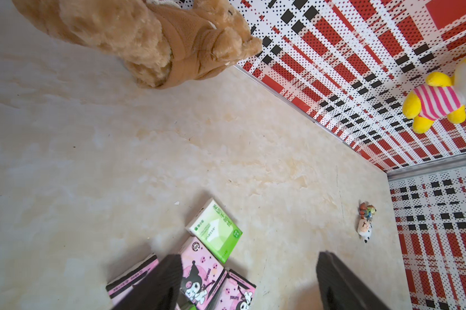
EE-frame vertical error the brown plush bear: up 9.8 centimeters
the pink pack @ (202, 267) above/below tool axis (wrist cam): down 15.4 centimeters
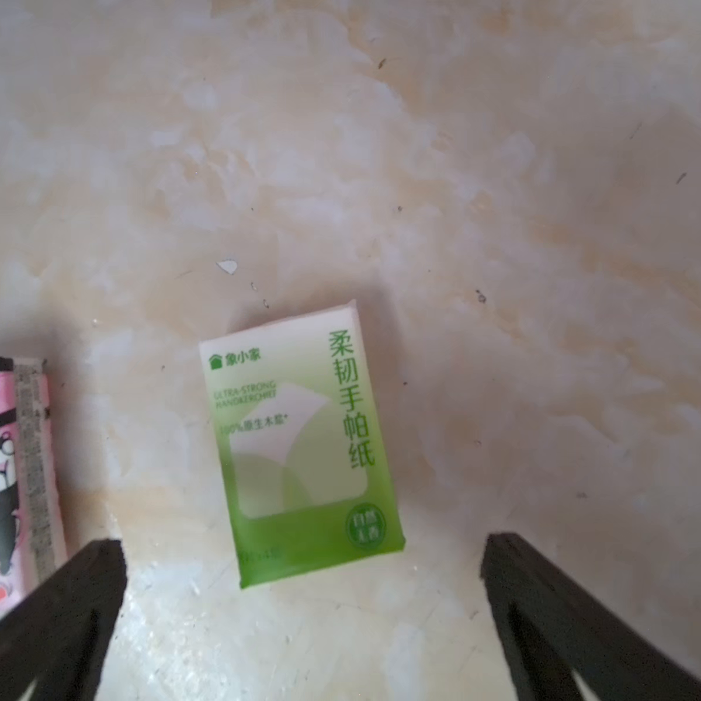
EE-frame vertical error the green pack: up 1.1 centimeters
